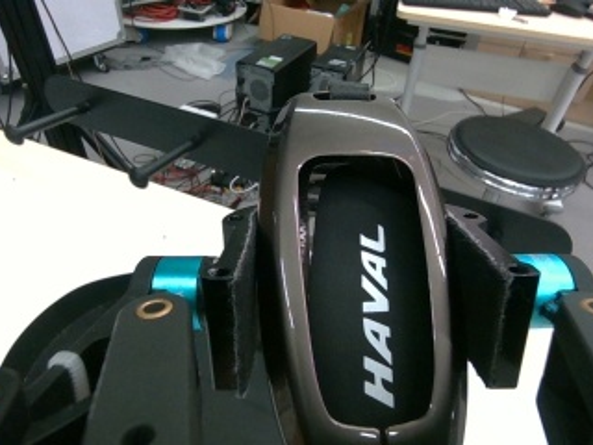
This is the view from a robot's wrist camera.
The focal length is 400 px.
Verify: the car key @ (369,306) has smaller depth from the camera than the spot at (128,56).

yes

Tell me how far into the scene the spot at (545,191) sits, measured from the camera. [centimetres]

about 85.0 centimetres

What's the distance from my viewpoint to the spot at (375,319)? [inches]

about 3.2 inches

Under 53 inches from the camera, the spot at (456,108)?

no

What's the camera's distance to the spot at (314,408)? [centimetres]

about 7.5 centimetres

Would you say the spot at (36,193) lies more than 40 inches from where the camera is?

no

